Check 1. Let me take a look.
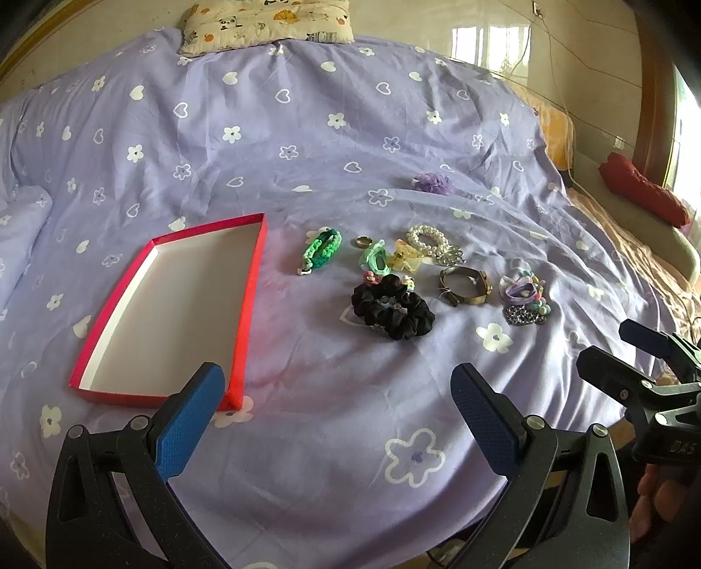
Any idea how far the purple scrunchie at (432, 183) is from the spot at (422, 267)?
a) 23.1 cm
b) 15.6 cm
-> a) 23.1 cm
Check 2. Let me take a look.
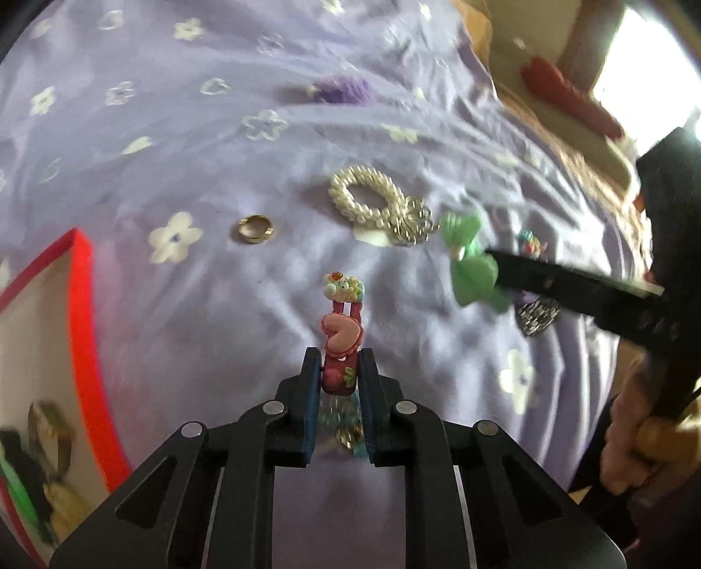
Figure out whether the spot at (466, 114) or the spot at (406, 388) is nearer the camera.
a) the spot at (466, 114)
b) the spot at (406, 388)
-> b) the spot at (406, 388)
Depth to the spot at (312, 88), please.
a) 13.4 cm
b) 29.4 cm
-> b) 29.4 cm
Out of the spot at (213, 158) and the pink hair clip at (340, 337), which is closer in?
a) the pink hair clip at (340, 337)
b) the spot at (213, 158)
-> a) the pink hair clip at (340, 337)
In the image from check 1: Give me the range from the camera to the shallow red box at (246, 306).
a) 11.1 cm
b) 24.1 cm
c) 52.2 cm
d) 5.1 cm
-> b) 24.1 cm
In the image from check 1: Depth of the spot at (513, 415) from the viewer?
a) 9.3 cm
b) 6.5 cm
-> b) 6.5 cm
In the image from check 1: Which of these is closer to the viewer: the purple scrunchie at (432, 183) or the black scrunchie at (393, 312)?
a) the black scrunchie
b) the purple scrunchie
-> a) the black scrunchie
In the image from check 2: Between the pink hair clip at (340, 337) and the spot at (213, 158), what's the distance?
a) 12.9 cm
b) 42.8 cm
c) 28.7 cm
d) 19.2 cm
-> d) 19.2 cm
